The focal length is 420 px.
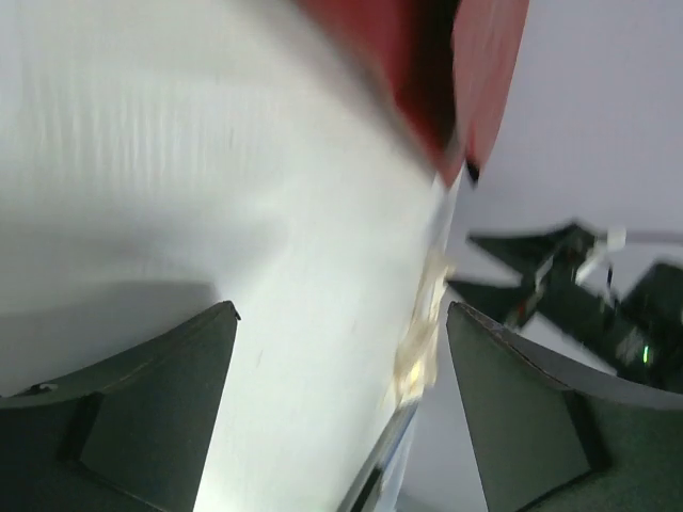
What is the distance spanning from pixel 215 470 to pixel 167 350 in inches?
4.49

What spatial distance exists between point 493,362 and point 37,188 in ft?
0.38

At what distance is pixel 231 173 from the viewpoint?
147 millimetres

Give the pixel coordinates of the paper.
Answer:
(470, 74)

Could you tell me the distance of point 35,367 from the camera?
101 millimetres

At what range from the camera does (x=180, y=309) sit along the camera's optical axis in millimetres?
142

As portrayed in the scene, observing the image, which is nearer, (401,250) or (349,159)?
(349,159)

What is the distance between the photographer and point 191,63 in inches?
4.75

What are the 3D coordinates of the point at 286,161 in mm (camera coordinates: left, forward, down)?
(23, 177, -42)

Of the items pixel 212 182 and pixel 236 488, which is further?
pixel 236 488

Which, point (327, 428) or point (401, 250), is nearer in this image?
point (327, 428)

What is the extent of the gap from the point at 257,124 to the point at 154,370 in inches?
3.86

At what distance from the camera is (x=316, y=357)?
0.26m

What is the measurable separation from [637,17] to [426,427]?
67.0 centimetres

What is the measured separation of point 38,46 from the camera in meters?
0.09

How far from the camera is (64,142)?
0.09m

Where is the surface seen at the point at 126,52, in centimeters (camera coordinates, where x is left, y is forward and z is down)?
(5.3, 10.2, -5.2)

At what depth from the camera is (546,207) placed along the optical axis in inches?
21.97
